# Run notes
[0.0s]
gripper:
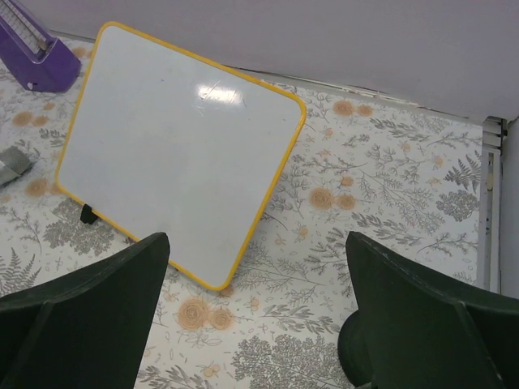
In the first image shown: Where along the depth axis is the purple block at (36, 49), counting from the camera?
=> 23.8 inches
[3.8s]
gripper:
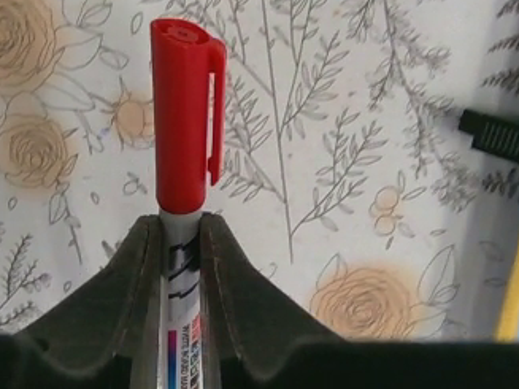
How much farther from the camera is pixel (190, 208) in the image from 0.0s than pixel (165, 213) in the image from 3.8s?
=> 11.9 inches
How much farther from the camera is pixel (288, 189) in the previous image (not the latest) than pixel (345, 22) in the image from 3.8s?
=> 12.3 inches
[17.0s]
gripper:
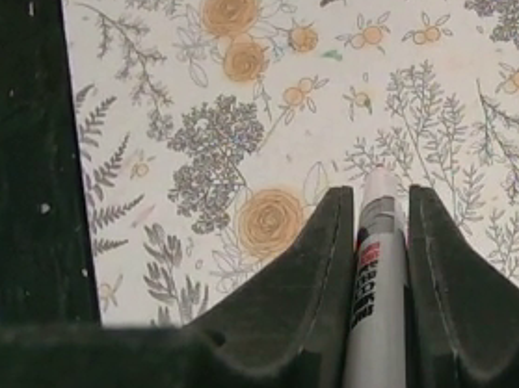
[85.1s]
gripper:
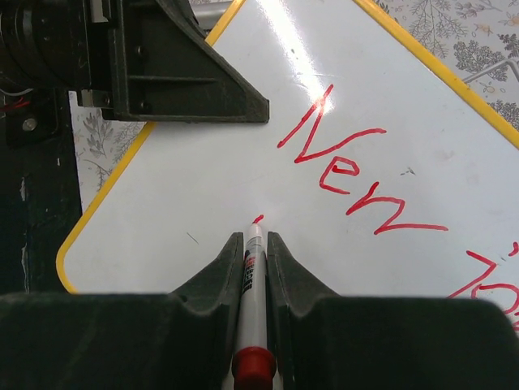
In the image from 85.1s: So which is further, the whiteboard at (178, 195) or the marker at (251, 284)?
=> The whiteboard
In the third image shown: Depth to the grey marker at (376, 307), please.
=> 4.2 inches
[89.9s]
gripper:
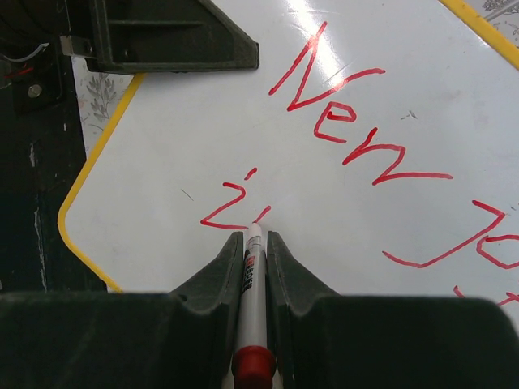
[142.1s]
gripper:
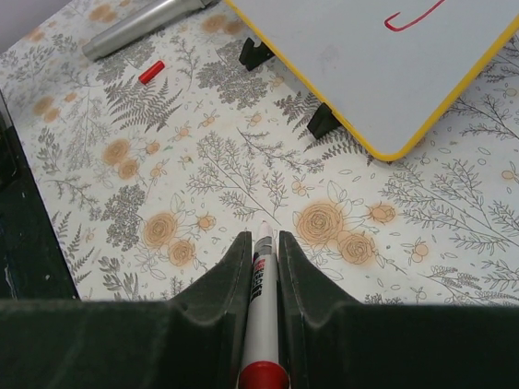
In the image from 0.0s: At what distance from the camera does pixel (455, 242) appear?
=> 18.9 inches
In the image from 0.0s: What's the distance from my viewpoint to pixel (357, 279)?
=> 5.3 inches
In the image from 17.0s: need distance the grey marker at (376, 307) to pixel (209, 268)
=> 12.9 inches
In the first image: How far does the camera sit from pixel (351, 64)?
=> 24.1 inches
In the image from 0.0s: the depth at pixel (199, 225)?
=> 17.2 inches
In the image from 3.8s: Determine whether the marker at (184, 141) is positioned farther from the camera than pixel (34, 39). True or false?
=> False
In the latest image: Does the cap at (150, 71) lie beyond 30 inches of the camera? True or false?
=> False
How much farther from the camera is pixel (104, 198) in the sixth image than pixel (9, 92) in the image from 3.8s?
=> 9.1 inches
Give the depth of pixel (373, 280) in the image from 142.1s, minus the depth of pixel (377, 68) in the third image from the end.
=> 4.6 inches
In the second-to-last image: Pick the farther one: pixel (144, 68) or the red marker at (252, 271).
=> Pixel (144, 68)
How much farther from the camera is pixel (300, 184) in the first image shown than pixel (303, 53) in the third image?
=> 3.6 inches
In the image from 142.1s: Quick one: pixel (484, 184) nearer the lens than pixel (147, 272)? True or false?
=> True
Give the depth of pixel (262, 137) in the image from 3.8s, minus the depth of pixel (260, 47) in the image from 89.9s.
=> 2.1 inches
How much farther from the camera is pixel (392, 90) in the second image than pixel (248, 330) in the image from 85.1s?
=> 6.1 inches
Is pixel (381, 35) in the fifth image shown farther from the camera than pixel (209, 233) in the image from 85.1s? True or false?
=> False
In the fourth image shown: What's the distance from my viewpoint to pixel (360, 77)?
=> 7.0 inches
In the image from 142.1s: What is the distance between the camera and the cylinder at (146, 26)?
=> 22.0 inches
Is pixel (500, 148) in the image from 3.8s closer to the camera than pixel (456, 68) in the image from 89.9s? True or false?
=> False
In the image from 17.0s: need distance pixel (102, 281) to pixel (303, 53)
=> 7.0 inches
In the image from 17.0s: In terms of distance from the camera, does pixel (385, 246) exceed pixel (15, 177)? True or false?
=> False
